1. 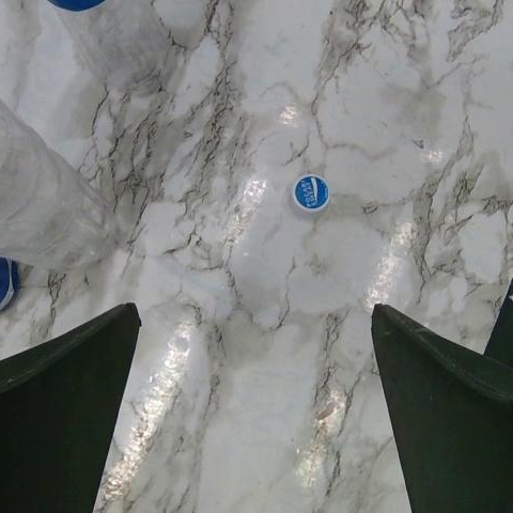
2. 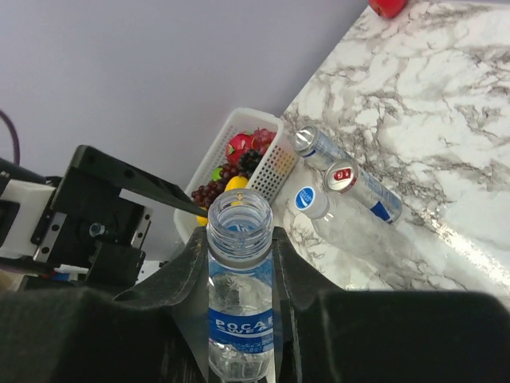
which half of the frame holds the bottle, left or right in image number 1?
left

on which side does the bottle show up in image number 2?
right

